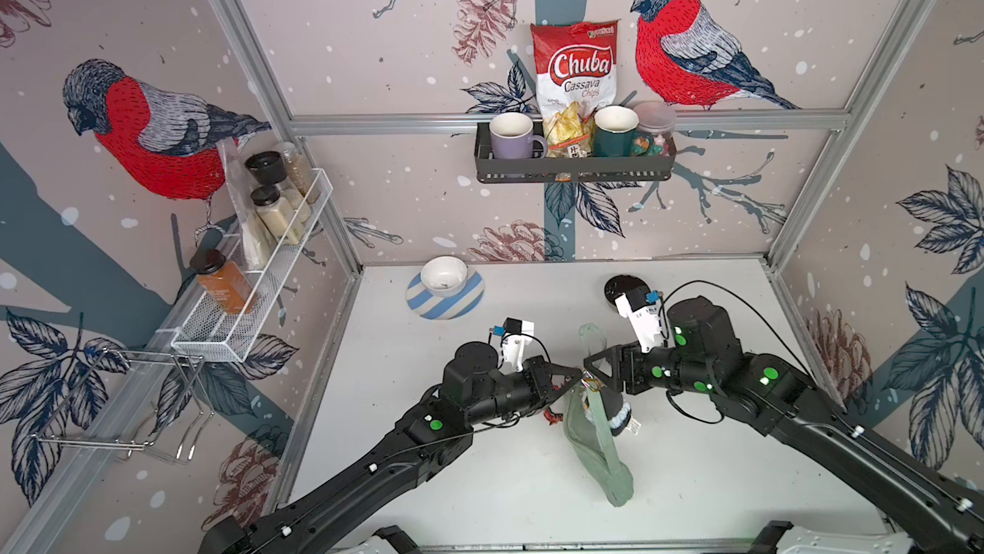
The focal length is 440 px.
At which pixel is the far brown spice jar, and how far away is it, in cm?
(304, 179), 87.4 cm
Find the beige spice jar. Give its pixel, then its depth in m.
(278, 215), 0.774 m
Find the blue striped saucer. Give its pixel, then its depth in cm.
(427, 305), 113.5 cm
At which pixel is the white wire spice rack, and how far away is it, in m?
(278, 225), 0.786 m
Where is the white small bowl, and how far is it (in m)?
(444, 276), 1.162 m
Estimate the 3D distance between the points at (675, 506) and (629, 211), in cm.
72.4
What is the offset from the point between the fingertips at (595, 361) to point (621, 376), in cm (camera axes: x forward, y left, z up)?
-8.9, -2.5, -0.9
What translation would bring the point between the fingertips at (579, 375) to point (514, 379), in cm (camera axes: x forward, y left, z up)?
-6.6, 10.0, 0.5
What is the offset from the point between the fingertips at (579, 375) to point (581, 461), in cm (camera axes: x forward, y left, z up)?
5.8, -0.7, -15.9
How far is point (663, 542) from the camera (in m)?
0.806
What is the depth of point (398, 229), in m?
1.196
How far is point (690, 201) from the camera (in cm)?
117.2
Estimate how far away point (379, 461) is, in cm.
50.8
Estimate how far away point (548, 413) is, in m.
0.860
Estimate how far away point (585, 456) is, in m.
0.741
